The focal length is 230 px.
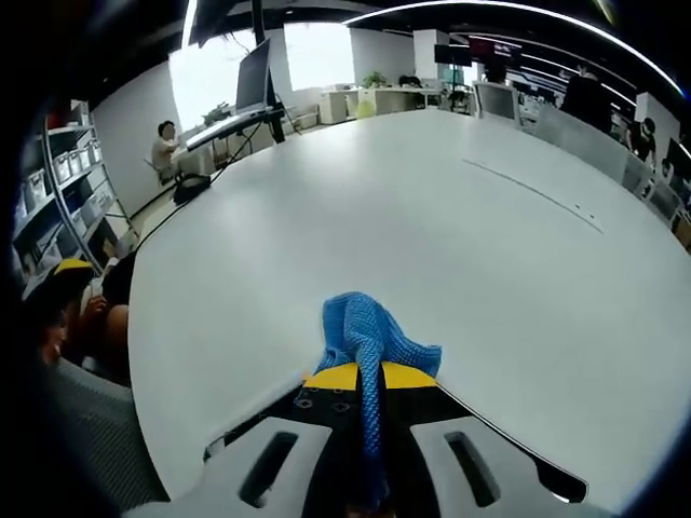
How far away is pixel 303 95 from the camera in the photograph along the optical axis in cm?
352.6

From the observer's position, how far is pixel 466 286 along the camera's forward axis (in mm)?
168

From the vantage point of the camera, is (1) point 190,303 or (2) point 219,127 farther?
(2) point 219,127

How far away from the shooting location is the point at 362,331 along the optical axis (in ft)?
0.408

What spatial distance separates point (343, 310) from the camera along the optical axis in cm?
14.7

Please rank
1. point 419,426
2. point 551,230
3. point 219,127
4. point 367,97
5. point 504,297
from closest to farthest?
point 419,426
point 504,297
point 551,230
point 219,127
point 367,97

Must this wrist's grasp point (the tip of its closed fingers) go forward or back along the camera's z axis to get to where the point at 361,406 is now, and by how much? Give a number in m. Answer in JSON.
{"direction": "back", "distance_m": 0.050}

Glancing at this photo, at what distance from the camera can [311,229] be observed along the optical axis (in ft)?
0.783

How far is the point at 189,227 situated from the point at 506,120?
204.4cm

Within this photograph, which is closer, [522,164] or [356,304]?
[356,304]

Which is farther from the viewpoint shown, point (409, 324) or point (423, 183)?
point (423, 183)

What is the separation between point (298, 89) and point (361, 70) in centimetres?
153.0

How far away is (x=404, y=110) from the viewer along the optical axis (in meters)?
3.368

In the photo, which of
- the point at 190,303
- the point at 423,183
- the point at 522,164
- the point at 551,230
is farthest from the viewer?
the point at 522,164

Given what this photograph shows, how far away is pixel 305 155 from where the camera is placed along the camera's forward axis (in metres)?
0.428

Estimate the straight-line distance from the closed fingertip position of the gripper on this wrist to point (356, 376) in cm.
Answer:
4.0

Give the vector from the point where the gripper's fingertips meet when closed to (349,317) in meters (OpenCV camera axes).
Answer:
(-0.018, -0.022, 0.009)

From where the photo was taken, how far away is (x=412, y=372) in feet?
0.301

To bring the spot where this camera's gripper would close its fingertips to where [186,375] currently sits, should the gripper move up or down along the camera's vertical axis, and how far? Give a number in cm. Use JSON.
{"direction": "down", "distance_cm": 3.5}

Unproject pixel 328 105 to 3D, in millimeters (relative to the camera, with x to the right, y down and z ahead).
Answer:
(-606, -3019, 3586)

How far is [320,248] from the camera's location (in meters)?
0.214

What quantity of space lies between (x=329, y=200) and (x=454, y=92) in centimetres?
396.0

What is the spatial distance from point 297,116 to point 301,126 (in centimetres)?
25.6

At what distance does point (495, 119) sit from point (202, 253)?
208.8cm

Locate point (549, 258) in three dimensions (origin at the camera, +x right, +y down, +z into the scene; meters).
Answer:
(0.195, -0.004, 0.177)

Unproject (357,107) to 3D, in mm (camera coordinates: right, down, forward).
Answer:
(-46, -2822, 3451)

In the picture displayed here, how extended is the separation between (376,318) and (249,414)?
0.104 metres
